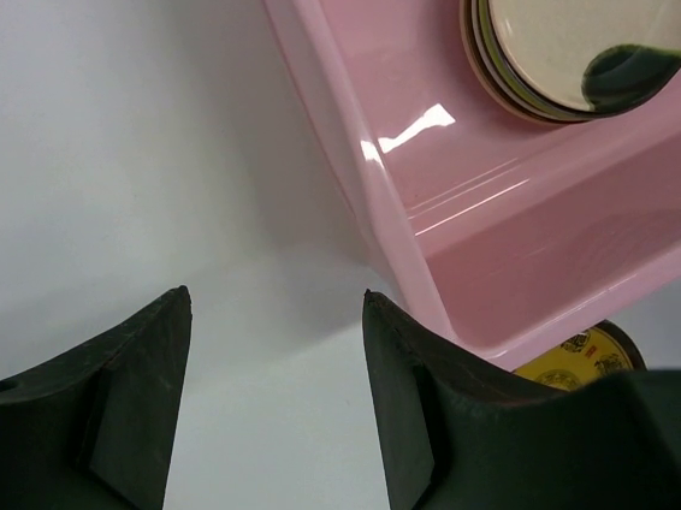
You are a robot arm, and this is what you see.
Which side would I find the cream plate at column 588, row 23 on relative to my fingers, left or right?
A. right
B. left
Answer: A.
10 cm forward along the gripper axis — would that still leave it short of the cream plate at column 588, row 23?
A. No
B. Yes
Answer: B.
